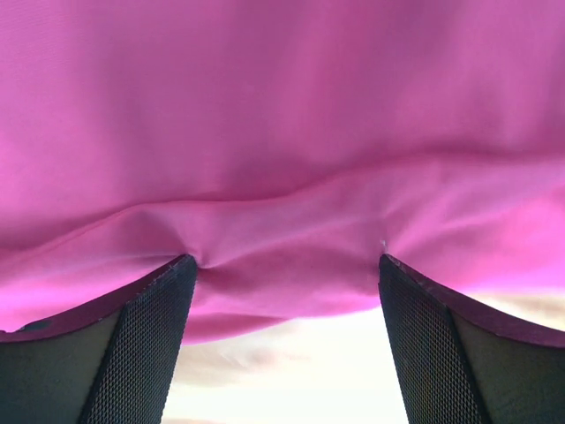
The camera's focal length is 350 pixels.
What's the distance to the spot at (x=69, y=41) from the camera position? 9.0 cm
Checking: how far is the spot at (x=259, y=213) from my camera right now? 13.2 cm
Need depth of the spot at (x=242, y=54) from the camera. 9.7 cm
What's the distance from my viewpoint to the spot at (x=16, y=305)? 14.9 cm
